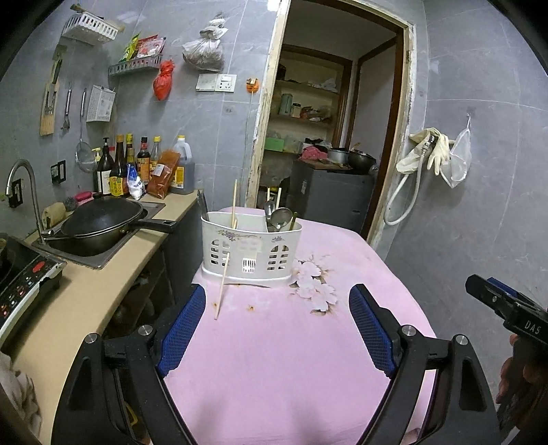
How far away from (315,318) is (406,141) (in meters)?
1.038

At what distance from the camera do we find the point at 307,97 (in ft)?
6.321

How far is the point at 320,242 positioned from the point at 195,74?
0.882 meters

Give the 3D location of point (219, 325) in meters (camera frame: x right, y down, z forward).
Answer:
(-0.089, 0.151, 0.303)

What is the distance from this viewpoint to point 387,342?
0.065 meters

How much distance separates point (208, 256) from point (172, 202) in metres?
0.473

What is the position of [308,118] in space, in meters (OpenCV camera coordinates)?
(0.354, -1.184, 1.981)

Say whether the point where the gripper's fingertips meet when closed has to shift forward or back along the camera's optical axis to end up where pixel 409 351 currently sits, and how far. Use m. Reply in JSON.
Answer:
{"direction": "back", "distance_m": 0.075}

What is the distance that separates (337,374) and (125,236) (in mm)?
579

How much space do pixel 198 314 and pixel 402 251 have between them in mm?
1188

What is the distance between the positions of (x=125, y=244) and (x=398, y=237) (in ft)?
4.124

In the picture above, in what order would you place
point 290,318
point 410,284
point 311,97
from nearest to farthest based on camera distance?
1. point 290,318
2. point 410,284
3. point 311,97

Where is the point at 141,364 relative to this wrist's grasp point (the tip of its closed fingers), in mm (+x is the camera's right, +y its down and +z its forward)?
(-45, 11, -80)

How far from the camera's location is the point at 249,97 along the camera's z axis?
77.4 cm

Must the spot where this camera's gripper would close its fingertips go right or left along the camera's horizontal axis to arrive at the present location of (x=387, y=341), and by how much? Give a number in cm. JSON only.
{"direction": "right", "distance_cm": 4.4}

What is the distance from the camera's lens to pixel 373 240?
1.130 meters

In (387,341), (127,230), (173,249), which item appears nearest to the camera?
(387,341)

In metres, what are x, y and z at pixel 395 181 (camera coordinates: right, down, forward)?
(0.647, -0.267, 0.976)

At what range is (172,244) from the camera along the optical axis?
1.035m

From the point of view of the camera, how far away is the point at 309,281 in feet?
1.464

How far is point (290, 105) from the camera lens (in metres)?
1.914

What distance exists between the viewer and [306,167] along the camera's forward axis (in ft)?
4.703

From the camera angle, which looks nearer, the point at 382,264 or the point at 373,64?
the point at 382,264

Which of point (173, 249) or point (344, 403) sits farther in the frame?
point (173, 249)

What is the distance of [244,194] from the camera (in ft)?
3.194

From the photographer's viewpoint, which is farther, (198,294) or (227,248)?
(227,248)

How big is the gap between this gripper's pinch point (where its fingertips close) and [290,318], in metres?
0.243
